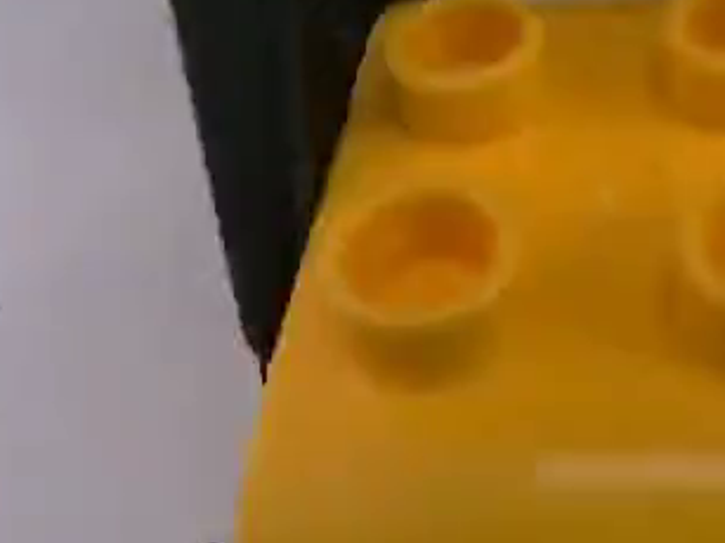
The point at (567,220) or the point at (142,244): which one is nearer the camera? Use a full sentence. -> Depth-wise, of the point at (567,220) and the point at (142,244), the nearer is the point at (567,220).
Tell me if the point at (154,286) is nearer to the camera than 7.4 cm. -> Nope
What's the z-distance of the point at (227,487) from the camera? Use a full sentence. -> The point at (227,487) has a depth from the camera of 11.9 cm.
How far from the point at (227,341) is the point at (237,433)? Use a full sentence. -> As the crow flies, the point at (237,433) to the point at (227,341) is 1.4 cm.
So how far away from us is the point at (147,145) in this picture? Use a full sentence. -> In this image, the depth of the point at (147,145) is roughly 15.2 cm.
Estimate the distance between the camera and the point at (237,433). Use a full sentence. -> The distance from the camera to the point at (237,433) is 12.2 cm.
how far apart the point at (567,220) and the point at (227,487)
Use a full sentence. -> The point at (567,220) and the point at (227,487) are 8.1 cm apart.
